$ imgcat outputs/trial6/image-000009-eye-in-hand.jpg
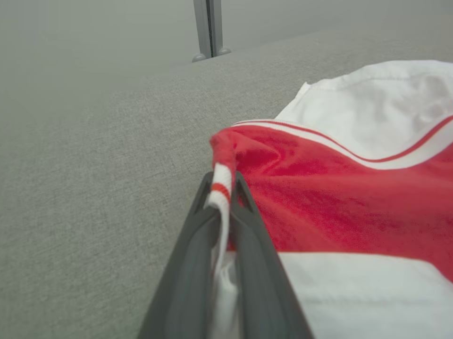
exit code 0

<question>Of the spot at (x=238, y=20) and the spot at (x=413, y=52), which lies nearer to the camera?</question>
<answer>spot at (x=413, y=52)</answer>
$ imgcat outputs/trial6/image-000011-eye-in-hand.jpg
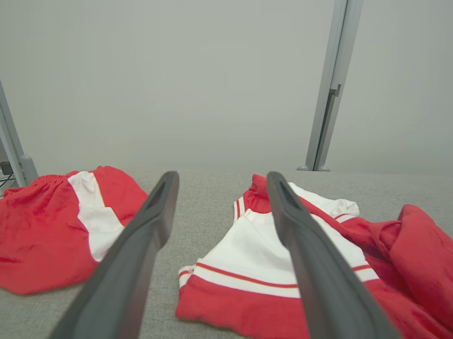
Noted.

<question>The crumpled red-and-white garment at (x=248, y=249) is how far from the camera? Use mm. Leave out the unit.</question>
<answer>239</answer>
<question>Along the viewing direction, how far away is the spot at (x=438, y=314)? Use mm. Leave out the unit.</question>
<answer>167</answer>
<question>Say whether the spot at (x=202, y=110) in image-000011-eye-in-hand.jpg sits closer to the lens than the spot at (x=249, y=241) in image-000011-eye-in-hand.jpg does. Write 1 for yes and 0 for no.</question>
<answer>0</answer>
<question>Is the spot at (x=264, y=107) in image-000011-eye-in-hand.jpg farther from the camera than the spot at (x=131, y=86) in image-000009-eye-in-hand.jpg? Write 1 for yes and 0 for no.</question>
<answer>1</answer>
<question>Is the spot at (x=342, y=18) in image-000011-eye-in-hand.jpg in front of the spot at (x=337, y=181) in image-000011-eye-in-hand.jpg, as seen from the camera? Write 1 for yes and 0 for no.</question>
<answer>0</answer>
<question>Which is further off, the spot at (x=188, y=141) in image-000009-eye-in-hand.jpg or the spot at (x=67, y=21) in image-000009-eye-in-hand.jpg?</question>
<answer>spot at (x=67, y=21) in image-000009-eye-in-hand.jpg</answer>
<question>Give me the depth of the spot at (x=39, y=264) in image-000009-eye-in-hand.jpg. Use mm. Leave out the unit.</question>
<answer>133</answer>
